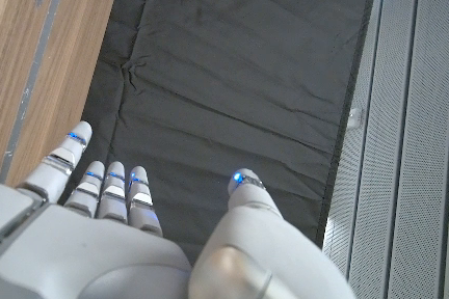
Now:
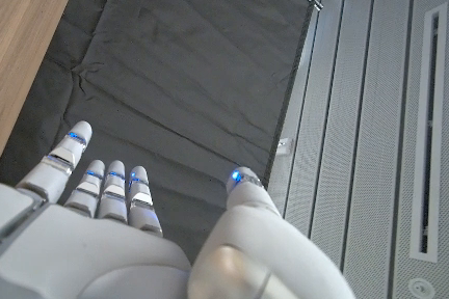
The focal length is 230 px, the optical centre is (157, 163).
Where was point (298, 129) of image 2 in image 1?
[370, 96]
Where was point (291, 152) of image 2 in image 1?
[361, 123]
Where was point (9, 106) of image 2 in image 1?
[75, 108]
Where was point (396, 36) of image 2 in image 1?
out of view
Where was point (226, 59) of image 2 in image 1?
[278, 28]
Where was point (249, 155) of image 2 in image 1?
[314, 131]
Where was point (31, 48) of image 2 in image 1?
[88, 50]
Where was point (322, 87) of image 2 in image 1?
[400, 41]
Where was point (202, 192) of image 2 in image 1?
[262, 176]
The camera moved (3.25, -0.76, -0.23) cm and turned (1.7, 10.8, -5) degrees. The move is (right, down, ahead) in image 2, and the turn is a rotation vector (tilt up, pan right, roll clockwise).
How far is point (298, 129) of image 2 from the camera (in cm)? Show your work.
In image 1: (370, 96)
Lens distortion: small, but non-square pixels can throw off triangulation
Depth ≈ 169.7 cm
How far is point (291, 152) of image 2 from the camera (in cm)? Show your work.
In image 1: (361, 123)
Lens distortion: small
With the camera's turn undone = (361, 123) rotated by (-1.7, -10.8, 5) degrees = (295, 149)
Parallax in x = 295 - 291 = 4 px, too small to triangulate
Depth ≈ 168.5 cm
